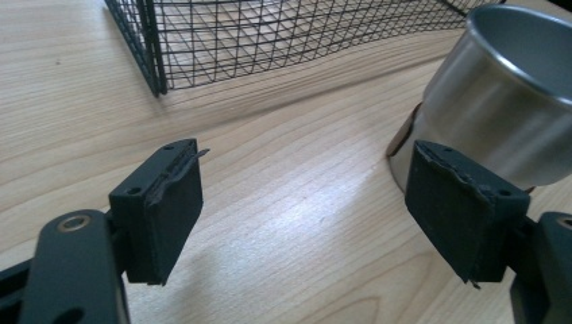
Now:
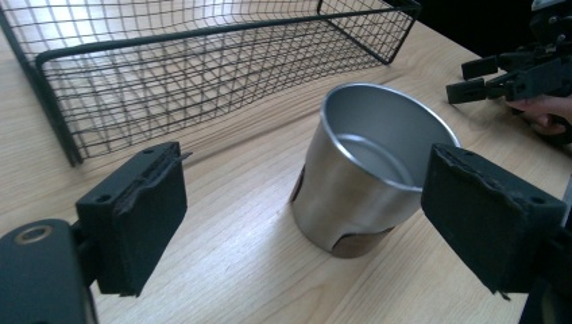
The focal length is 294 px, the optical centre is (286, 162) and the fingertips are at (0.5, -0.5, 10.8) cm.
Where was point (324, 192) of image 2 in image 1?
[454, 133]
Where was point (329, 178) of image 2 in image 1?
[469, 112]
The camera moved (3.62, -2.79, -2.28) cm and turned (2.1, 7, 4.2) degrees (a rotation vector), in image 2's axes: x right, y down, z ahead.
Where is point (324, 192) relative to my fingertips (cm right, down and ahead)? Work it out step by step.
Match in image 1: (454, 133)
Lens distortion: small
With the camera's turn undone = (454, 133) rotated by (-2.1, -7, -4.2) degrees = (407, 135)
Parallax in x = 407 − 324 = 83 px
Pixels from centre = 407 − 286 = 121 px
Depth = (focal length × move right − pixels from centre × move ahead) / parallax = (294 × 3.62 − 121 × (-2.28)) / 83 = (1064.28 − (-275.88)) / 83 = 1340.16 / 83 = 16.1 cm
Right of the camera = (x − centre x) × depth / focal length = (324 − 286) × 16.1 / 294 = 2.1 cm
Down from the camera = (y − centre y) × depth / focal length = (192 − 162) × 16.1 / 294 = 1.6 cm
Offset = (right, down, depth) − fingertips = (2.1, 1.6, 16.1) − (0.5, -0.5, 10.8) = (1.6, 2.1, 5.3) cm
Between the fingers? no
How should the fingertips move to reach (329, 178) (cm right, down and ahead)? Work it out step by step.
Match in image 1: (469, 112)
Lens distortion: small
With the camera's turn undone = (469, 112) rotated by (-2.1, -7, -4.2) degrees = (418, 115)
Parallax in x = 418 − 329 = 89 px
Pixels from centre = 418 − 286 = 132 px
Depth = (focal length × move right − pixels from centre × move ahead) / parallax = (294 × 3.62 − 132 × (-2.28)) / 89 = (1064.28 − (-300.96)) / 89 = 1365.24 / 89 = 15.3 cm
Right of the camera = (x − centre x) × depth / focal length = (329 − 286) × 15.3 / 294 = 2.2 cm
Down from the camera = (y − centre y) × depth / focal length = (178 − 162) × 15.3 / 294 = 0.8 cm
Offset = (right, down, depth) − fingertips = (2.2, 0.8, 15.3) − (0.5, -0.5, 10.8) = (1.7, 1.3, 4.5) cm
Between the fingers? no
